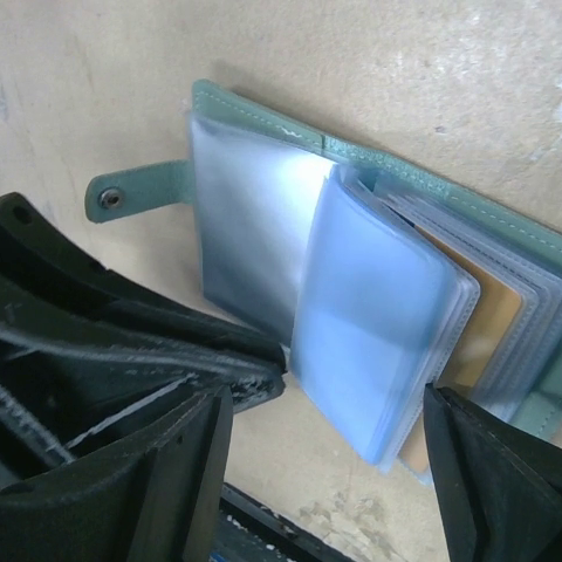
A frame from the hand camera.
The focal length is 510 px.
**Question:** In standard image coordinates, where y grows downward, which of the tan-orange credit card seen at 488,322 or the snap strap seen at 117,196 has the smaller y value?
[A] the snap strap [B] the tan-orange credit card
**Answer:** [A]

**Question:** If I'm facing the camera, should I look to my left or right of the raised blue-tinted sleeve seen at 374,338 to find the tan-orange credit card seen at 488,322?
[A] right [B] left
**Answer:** [B]

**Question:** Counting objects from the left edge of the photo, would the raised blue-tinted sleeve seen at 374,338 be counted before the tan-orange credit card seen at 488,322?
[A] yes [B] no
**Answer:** [A]

